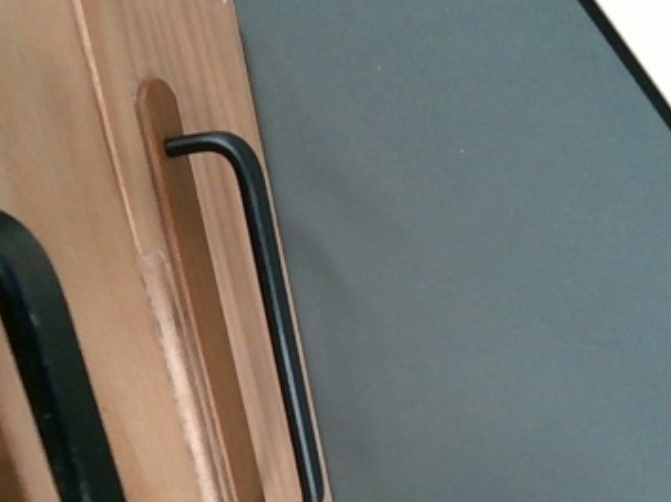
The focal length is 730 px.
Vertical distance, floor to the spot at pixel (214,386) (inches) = 6
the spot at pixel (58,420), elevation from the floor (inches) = 11
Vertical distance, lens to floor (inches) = 15
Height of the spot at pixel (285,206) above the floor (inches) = 0
